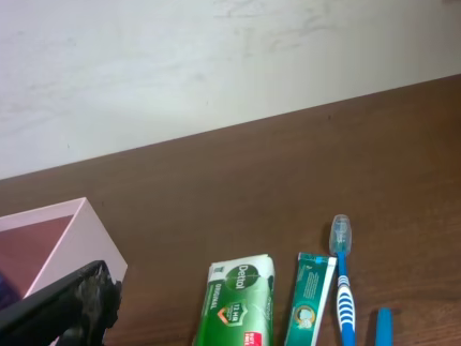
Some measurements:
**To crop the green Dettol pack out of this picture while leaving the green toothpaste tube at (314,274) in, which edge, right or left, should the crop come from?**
left

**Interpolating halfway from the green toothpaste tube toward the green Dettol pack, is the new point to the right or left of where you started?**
left

